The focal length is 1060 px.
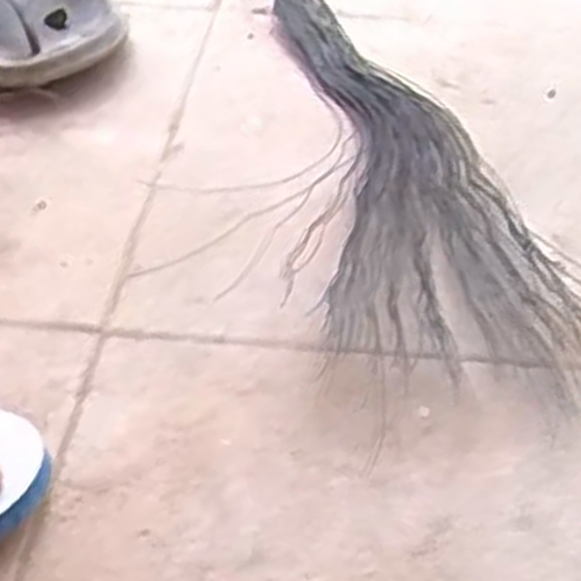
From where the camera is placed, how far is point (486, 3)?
0.972m

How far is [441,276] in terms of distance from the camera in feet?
2.031

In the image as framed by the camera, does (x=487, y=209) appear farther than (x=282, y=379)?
Yes

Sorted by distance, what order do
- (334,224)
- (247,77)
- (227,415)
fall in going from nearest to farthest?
(227,415)
(334,224)
(247,77)

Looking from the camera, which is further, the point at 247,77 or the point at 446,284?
the point at 247,77

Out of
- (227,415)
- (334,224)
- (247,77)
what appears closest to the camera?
(227,415)

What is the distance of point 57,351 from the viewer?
61.6cm

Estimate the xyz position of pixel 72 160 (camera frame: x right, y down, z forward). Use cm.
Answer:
(-15.8, -9.4, 76.6)

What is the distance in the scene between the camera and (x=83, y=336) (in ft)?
2.037

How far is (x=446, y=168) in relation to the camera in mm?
719

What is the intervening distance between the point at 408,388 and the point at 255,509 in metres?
0.113

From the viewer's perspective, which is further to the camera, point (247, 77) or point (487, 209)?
point (247, 77)

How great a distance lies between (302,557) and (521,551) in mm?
105

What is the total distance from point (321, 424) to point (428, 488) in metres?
0.068

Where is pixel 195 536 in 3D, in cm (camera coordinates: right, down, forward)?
(-4.6, 12.0, 51.7)

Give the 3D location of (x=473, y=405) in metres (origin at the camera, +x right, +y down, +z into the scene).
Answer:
(0.099, 0.062, 0.576)

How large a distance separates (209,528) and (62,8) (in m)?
0.518

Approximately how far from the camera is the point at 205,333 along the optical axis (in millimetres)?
617

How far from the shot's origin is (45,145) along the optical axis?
784 mm

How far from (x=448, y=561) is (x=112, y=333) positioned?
0.237m

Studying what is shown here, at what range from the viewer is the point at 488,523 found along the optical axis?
20.57 inches

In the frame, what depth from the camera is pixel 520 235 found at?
65.2 centimetres

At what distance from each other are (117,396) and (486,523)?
209mm
